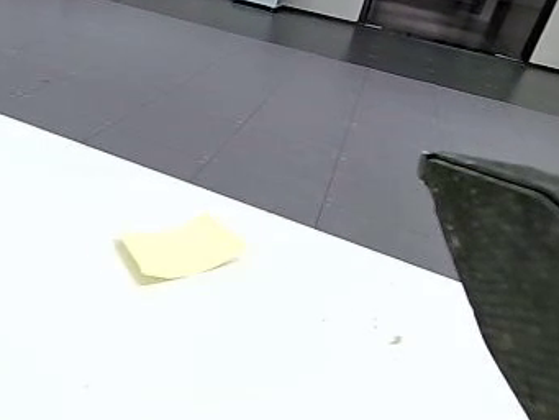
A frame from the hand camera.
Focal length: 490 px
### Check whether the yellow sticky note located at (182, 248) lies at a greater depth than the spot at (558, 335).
Yes.

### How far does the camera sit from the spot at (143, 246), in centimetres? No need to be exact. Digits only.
40

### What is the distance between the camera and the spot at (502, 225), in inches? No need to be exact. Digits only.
3

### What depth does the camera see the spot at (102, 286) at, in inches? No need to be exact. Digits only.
14

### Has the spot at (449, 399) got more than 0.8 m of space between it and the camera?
No.

